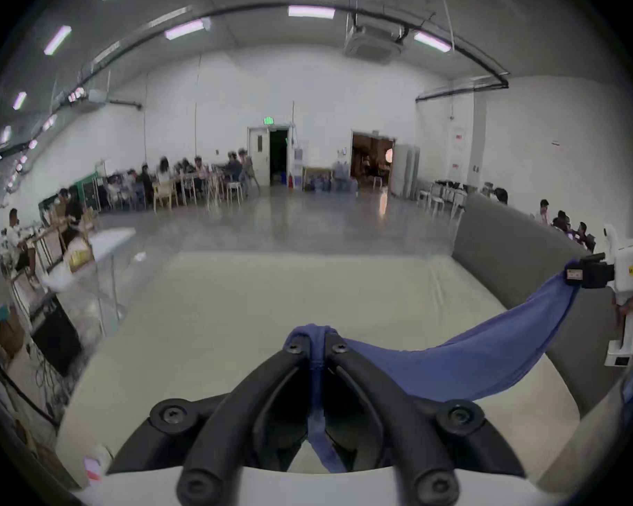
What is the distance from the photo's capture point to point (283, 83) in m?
4.836

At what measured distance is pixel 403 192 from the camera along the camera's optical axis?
611.9 cm

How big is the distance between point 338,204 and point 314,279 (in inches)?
161.03

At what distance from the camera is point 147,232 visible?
9.098ft

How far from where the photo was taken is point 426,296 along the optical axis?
0.912 metres

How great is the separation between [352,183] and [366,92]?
344.6 centimetres

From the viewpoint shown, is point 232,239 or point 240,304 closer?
point 240,304

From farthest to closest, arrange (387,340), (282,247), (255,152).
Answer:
(255,152)
(282,247)
(387,340)

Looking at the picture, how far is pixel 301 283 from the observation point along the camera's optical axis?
0.989 metres

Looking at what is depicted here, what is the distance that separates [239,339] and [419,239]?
334.7 centimetres

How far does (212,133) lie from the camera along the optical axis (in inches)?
210.91

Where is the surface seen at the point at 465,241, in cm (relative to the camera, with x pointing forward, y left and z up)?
(111.1, -102.7, 7.5)

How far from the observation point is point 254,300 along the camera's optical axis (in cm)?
85.1

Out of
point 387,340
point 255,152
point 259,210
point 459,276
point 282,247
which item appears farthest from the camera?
point 255,152

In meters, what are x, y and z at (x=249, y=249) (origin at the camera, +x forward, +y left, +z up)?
(2.518, 0.880, 0.046)

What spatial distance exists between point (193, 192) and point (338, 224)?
3.935 meters

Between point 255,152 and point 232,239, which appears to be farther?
point 255,152

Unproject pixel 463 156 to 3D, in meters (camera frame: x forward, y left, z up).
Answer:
(5.508, -5.587, 3.622)

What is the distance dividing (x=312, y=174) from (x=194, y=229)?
4.309 m

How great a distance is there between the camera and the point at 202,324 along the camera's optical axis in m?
0.683

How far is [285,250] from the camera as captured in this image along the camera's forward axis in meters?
2.567

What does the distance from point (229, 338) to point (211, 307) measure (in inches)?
8.16

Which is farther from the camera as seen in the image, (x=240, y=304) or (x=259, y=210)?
(x=259, y=210)
